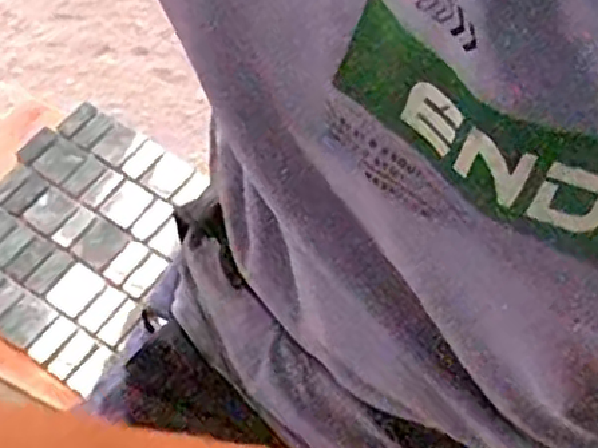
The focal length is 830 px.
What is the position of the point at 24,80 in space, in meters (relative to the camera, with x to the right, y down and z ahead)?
(-0.362, -0.189, 1.107)

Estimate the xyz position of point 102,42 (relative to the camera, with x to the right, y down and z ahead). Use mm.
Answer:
(-271, -251, 1153)

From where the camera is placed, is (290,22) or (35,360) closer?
(290,22)

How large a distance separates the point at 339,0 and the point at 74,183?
0.827 m

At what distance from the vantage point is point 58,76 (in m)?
1.113

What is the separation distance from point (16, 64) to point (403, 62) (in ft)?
3.300

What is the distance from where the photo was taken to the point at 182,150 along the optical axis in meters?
1.041

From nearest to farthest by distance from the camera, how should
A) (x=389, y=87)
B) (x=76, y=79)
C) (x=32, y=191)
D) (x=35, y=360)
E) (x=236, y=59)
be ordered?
(x=389, y=87)
(x=236, y=59)
(x=35, y=360)
(x=32, y=191)
(x=76, y=79)

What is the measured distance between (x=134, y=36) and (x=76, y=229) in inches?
12.64

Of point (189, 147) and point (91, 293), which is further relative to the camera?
point (189, 147)

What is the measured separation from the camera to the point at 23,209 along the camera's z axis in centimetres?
98.6

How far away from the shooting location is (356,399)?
0.387 metres

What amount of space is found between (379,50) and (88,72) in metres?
0.961

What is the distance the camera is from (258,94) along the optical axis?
27.7 cm

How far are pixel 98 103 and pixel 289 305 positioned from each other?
76.4 centimetres

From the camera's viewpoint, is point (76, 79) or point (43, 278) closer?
point (43, 278)

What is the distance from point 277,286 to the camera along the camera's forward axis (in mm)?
389

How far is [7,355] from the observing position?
0.883 m

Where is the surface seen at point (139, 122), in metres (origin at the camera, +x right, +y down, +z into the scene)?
(-0.203, -0.130, 1.063)

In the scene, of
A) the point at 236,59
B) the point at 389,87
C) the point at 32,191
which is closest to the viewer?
the point at 389,87

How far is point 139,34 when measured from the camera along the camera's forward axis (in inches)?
45.38

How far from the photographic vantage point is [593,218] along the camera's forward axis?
217 millimetres

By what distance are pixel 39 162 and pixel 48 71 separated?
0.548 ft
